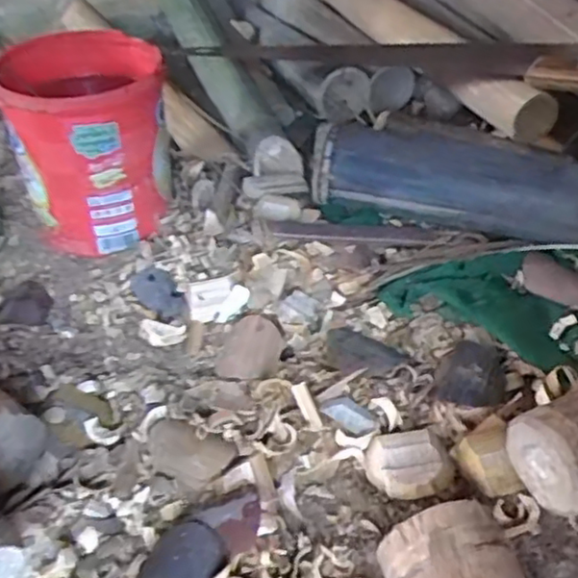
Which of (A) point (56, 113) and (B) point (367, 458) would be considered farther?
(A) point (56, 113)

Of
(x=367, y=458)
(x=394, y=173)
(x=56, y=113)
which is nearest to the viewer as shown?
(x=367, y=458)

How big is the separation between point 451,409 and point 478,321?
8.5 centimetres

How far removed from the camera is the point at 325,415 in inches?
18.71

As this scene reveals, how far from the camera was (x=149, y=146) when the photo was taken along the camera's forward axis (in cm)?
57.9

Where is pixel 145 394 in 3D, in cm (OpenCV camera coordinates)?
(-10.4, 7.7, 49.9)

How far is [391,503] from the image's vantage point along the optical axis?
444 mm

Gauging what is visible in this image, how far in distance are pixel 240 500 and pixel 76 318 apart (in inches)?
9.09

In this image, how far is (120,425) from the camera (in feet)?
1.588

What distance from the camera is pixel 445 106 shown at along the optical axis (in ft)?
2.668

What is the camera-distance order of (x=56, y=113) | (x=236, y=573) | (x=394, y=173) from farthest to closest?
(x=394, y=173) → (x=56, y=113) → (x=236, y=573)

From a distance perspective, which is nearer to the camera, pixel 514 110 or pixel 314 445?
pixel 314 445

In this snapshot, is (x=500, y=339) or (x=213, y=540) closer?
(x=213, y=540)

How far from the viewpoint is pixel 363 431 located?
474mm

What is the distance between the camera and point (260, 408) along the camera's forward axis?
477 mm

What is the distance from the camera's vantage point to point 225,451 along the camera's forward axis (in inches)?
18.17

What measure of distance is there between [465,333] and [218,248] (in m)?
0.220

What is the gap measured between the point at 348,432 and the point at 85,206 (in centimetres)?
29.4

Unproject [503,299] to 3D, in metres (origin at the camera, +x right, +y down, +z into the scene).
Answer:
(0.167, 0.008, 0.537)

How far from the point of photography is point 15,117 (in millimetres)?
532

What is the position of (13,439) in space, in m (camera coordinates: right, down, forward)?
(-0.173, 0.095, 0.431)

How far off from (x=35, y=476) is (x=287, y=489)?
16.9 centimetres

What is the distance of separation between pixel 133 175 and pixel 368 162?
20.1 centimetres
